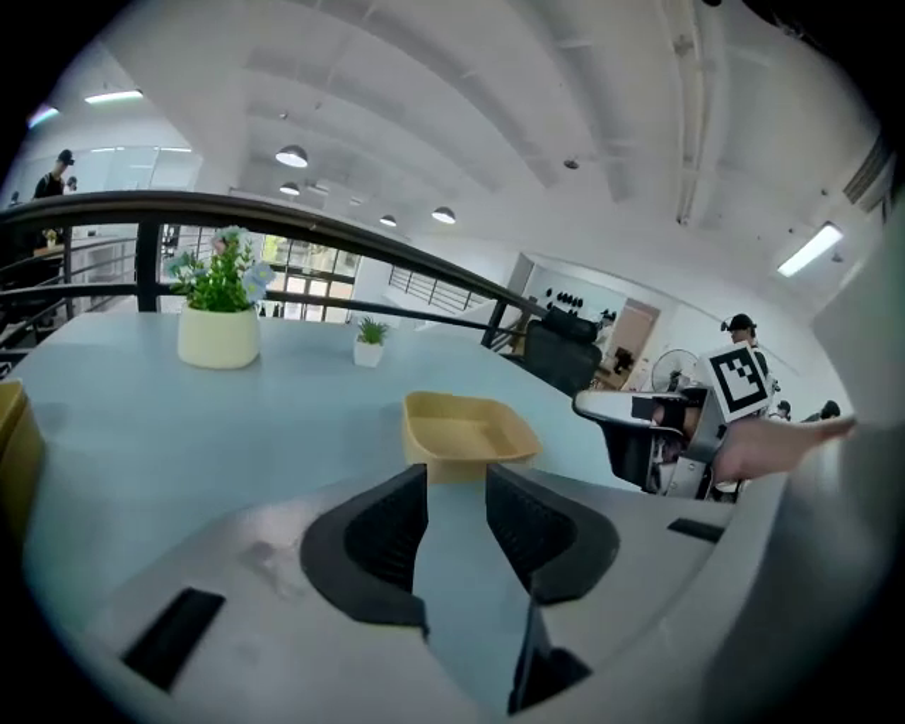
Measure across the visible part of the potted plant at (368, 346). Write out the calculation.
Actual size ≈ 7.7 cm
Edges: (365, 365), (374, 322)
Size in pixels = √((374 - 365)² + (365 - 322)²) = 44 px
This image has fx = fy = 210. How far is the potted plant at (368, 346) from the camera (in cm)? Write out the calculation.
Distance from the camera = focal length × actual size / size in pixels = 210 × 7.7 / 44 = 36.8 cm
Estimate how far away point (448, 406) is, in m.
0.289
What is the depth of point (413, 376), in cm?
39.7
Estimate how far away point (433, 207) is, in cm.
491.5
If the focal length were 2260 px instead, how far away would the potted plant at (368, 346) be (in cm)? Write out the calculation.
Distance from the camera = focal length × actual size / size in pixels = 2260 × 7.7 / 44 = 395.5 cm
